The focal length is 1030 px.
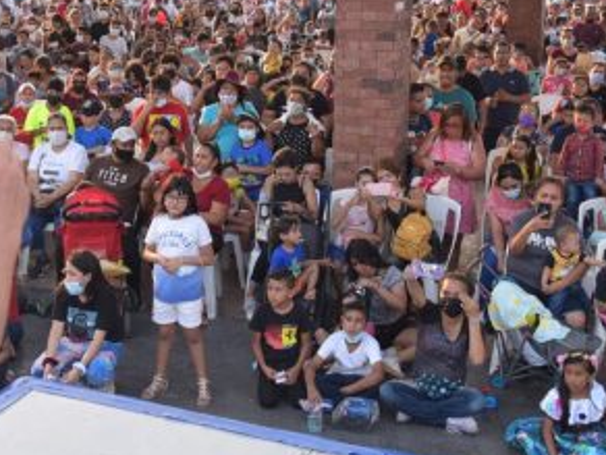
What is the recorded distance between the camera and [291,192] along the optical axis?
22.9 ft

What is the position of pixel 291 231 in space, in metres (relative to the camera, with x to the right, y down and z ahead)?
(-0.07, 0.02, 6.34)

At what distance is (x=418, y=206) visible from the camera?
263 inches

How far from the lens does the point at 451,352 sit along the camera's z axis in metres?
5.77

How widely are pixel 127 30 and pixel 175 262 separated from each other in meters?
10.3

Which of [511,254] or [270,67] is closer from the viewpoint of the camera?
[511,254]

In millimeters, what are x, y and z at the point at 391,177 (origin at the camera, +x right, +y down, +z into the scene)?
(589, -341, 7038)

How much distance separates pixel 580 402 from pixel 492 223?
195cm

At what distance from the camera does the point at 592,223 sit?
7141mm

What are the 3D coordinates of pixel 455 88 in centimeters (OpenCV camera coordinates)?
(130, -119, 891)

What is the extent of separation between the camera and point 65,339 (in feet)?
19.0

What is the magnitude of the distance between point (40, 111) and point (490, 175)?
3.59 metres

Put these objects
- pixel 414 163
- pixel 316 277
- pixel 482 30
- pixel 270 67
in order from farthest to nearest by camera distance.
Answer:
1. pixel 482 30
2. pixel 270 67
3. pixel 414 163
4. pixel 316 277

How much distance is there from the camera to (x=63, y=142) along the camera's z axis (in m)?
7.55

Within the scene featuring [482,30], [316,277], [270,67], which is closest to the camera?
[316,277]

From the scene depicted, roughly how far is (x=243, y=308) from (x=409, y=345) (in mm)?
1558

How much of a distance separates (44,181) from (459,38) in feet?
22.1

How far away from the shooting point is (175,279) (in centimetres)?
600

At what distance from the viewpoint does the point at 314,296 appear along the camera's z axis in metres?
6.12

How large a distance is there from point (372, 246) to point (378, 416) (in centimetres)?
100

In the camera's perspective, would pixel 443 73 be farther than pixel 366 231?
Yes

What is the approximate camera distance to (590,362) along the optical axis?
5.26 meters
